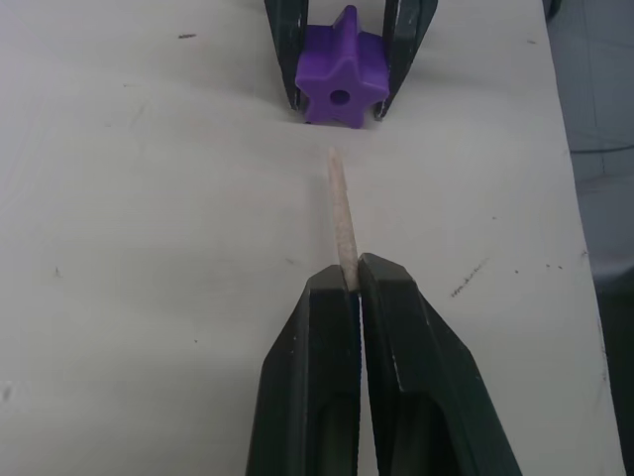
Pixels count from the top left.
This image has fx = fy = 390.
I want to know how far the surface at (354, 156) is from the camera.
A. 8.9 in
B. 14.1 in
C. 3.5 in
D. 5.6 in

D. 5.6 in

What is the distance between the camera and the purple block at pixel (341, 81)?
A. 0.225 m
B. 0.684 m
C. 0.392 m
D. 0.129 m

D. 0.129 m

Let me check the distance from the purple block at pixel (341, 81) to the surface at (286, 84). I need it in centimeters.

2.3 cm

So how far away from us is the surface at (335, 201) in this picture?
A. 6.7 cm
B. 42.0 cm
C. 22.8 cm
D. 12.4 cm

D. 12.4 cm

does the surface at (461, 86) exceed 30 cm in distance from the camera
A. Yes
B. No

B. No

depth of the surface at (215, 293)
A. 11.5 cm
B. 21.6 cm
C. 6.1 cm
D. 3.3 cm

A. 11.5 cm

